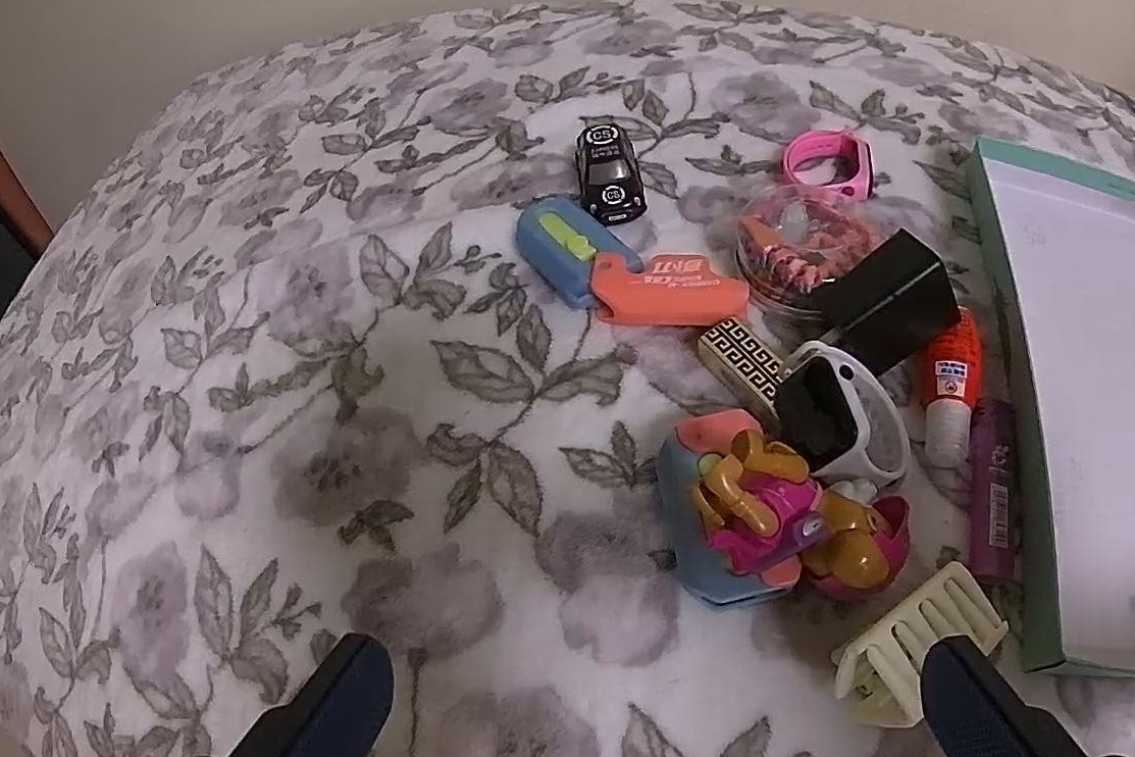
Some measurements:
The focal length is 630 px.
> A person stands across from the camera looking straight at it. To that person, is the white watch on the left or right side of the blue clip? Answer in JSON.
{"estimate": "left"}
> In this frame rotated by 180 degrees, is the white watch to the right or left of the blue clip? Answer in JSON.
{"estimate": "left"}
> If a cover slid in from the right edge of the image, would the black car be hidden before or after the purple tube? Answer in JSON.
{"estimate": "after"}
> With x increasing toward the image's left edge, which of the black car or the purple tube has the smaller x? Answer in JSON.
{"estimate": "the purple tube"}
